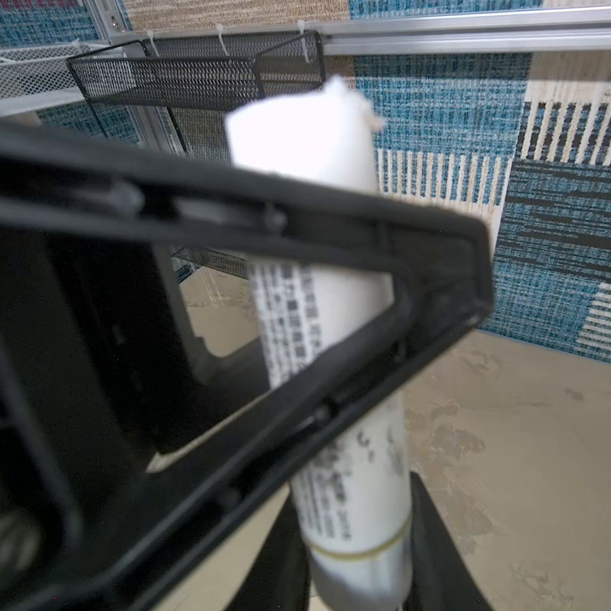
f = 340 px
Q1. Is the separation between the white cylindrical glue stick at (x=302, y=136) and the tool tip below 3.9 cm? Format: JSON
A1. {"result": false}

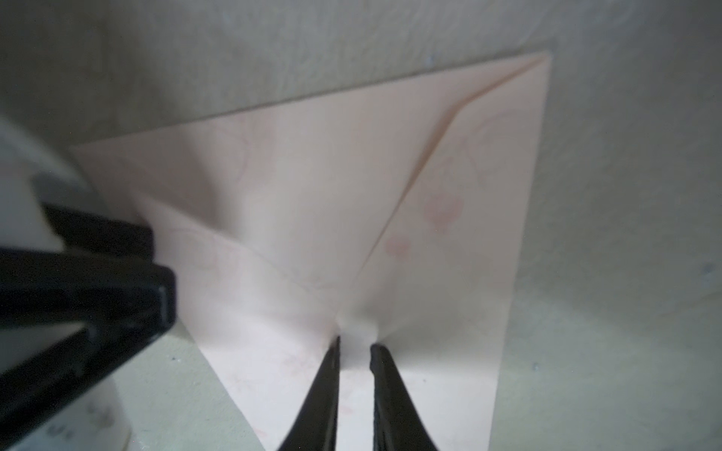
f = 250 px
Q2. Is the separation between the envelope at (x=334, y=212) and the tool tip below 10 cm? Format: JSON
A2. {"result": true}

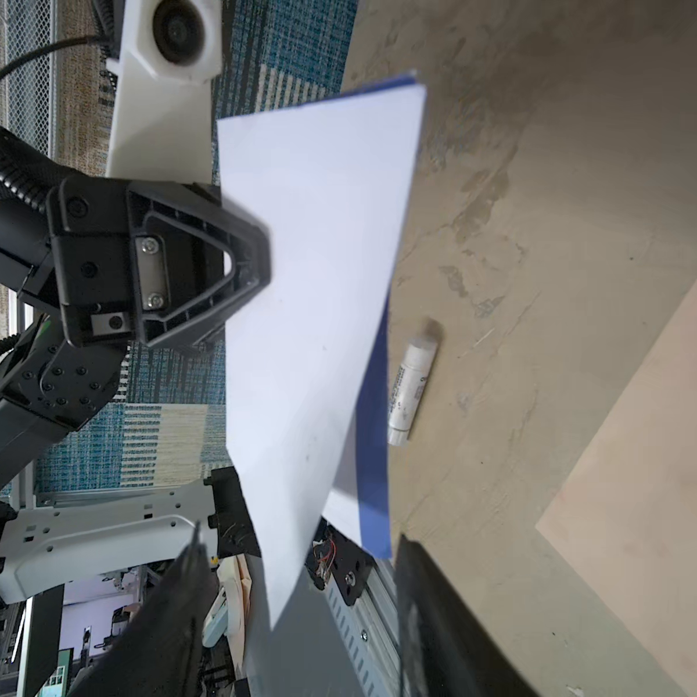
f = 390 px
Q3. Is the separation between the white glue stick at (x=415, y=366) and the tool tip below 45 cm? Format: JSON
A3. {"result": true}

